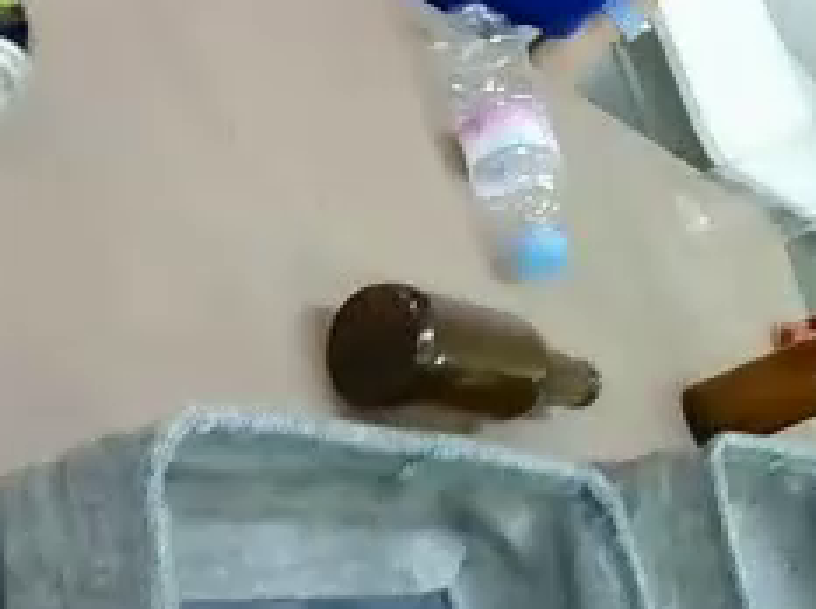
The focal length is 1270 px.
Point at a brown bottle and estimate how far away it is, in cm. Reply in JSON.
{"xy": [411, 344], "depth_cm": 52.3}
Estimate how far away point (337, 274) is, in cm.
57.5
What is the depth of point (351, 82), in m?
0.654
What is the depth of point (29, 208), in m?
0.421
